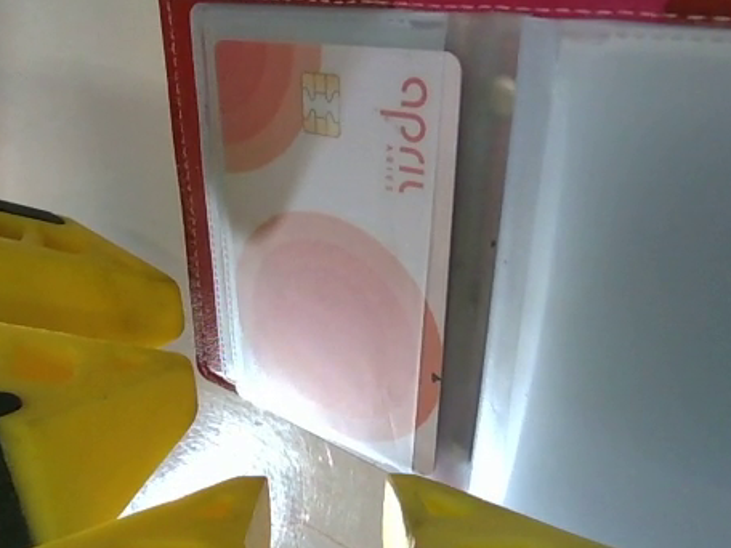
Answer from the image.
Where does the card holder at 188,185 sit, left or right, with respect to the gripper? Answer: left
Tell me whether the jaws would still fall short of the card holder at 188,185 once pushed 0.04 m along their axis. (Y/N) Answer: Y
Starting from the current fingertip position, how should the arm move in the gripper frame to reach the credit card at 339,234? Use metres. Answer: 0.002 m to the right, 0.025 m up and 0.045 m forward
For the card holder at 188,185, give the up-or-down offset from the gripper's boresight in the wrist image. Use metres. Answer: 0.025 m up
